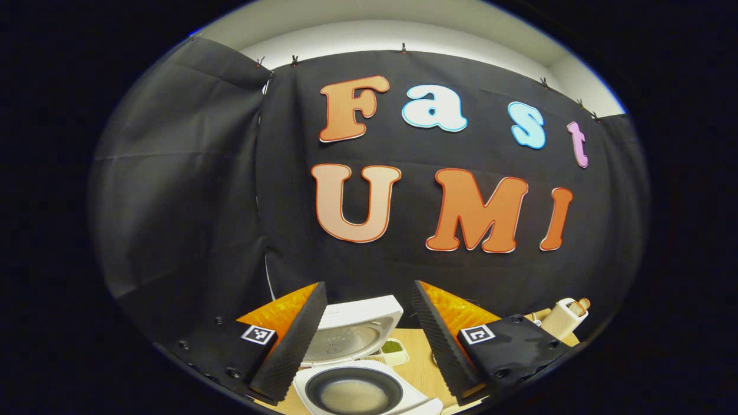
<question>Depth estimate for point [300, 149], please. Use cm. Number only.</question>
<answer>69.0</answer>
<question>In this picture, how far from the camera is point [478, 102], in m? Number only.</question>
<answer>0.530</answer>
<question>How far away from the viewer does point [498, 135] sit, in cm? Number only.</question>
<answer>53.0</answer>
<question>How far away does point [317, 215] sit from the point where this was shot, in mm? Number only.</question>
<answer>691</answer>
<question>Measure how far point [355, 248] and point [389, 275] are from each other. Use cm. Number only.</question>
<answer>17.4</answer>
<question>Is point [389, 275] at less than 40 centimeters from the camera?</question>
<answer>no</answer>
